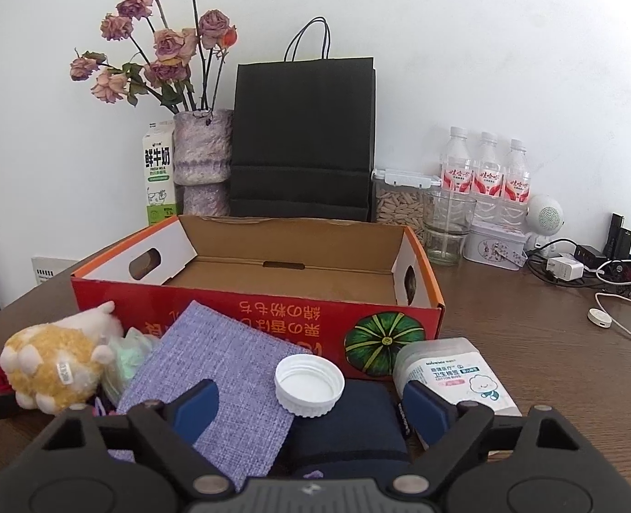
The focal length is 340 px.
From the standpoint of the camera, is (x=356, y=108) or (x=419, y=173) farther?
(x=419, y=173)

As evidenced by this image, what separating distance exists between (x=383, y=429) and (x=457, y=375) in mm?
64

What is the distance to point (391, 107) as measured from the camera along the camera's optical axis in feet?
1.992

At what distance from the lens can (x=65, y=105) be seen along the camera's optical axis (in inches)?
29.66

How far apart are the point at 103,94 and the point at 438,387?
0.673m

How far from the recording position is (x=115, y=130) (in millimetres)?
749

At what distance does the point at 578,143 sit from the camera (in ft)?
1.720

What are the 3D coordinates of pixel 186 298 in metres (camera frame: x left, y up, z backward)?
(0.100, -0.030, -0.250)

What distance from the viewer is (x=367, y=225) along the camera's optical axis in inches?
17.30

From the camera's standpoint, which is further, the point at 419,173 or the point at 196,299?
the point at 419,173

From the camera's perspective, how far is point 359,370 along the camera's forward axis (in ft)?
0.838

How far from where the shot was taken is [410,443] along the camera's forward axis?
189 millimetres

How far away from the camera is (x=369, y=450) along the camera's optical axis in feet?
0.514

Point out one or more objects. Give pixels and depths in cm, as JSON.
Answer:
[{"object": "red box", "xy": [266, 326], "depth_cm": 25.0}, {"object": "white pack", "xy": [454, 376], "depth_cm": 19.6}]

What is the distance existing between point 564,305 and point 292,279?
39.4cm

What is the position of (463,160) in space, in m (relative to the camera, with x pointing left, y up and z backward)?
(-0.269, 0.183, -0.569)

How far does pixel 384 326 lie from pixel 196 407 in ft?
0.529

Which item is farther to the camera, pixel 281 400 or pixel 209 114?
pixel 209 114
